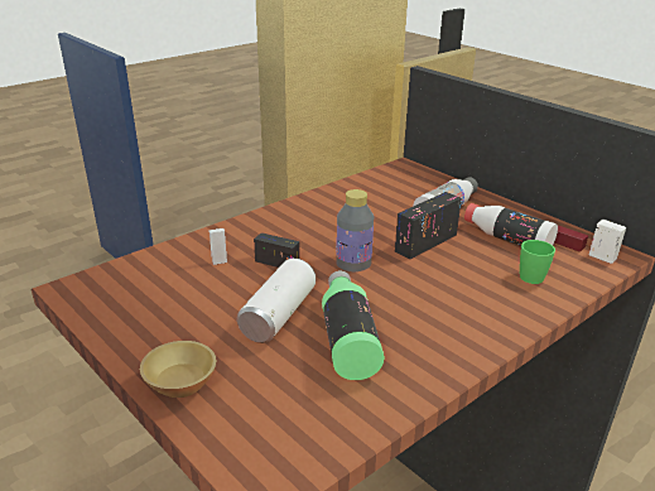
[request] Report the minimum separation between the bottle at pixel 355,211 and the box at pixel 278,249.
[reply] about 5.5 cm
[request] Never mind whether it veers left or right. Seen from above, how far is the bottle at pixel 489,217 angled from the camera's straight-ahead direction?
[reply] about 51 deg
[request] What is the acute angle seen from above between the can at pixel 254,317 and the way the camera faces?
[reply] about 22 deg
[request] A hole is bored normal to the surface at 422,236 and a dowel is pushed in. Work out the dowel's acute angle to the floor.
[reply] about 0 deg
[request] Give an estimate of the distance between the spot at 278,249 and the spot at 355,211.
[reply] about 12.6 cm
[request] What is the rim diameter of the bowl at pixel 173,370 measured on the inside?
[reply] about 7.7 cm
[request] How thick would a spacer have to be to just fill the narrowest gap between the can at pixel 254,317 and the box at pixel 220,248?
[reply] about 10.8 cm
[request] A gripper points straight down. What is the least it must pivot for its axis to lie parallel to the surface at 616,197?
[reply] about 0 deg
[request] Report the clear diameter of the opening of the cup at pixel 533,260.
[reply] about 4.2 cm
